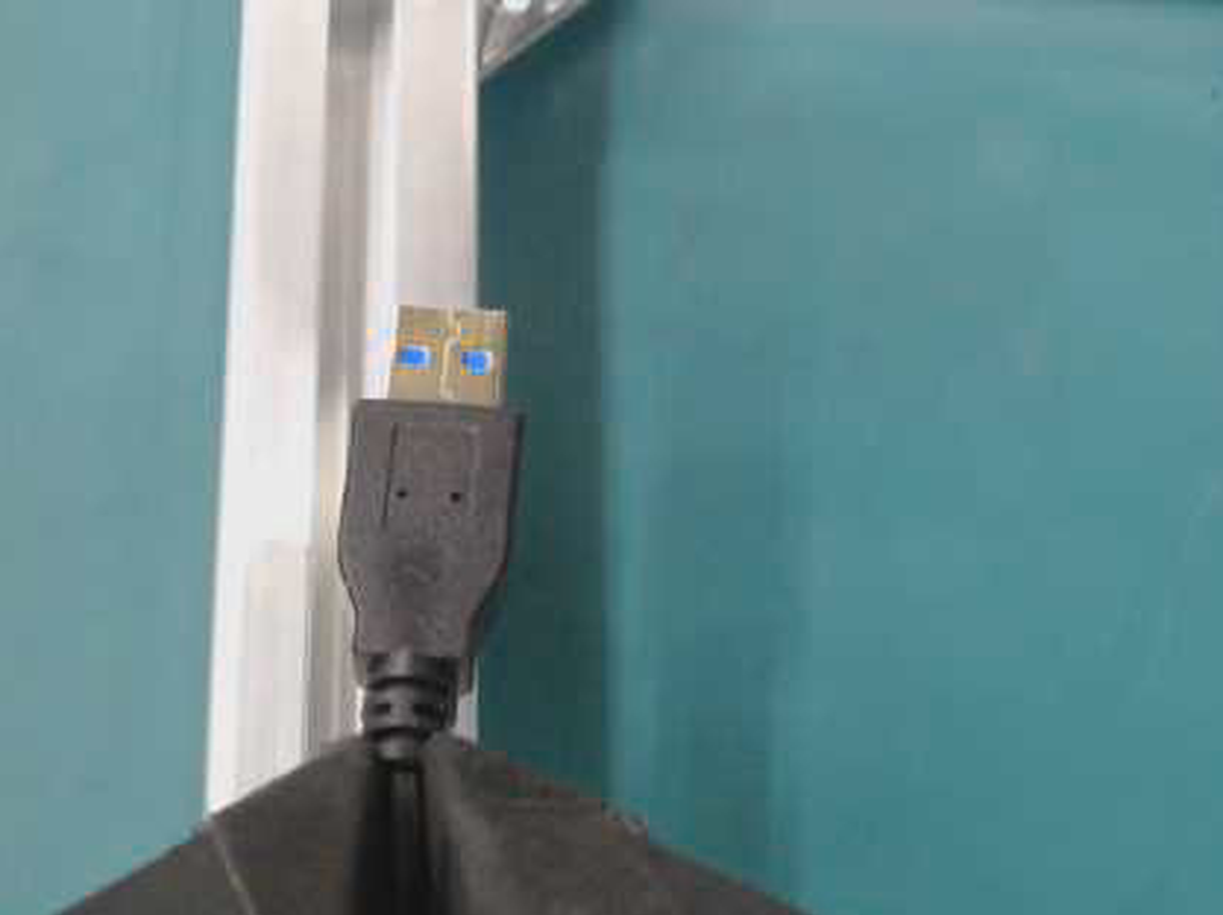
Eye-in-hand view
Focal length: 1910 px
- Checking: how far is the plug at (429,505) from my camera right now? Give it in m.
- About 0.161 meters
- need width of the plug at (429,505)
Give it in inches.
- About 0.6 inches
